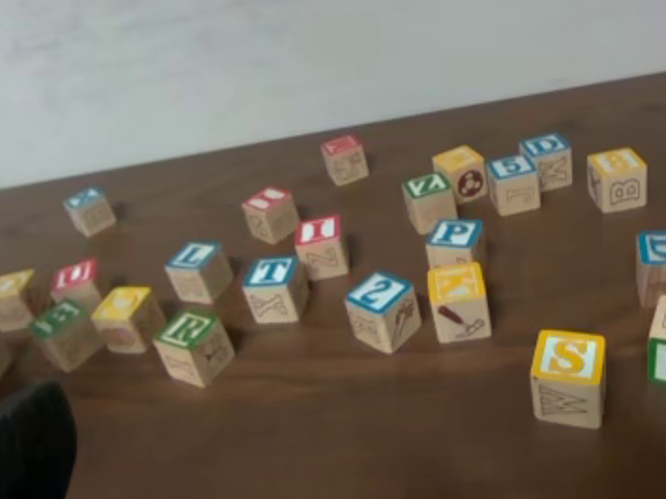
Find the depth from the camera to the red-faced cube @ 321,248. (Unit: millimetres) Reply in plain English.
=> From the viewpoint of this photo, the red-faced cube @ 321,248 is 403 millimetres away.
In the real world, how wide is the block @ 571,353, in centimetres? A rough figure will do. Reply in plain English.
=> The block @ 571,353 is roughly 3 centimetres across.
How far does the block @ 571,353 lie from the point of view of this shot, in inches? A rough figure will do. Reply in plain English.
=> The z-distance from the camera to the block @ 571,353 is 11 inches.
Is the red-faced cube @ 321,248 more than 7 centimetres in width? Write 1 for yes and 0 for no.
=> 0
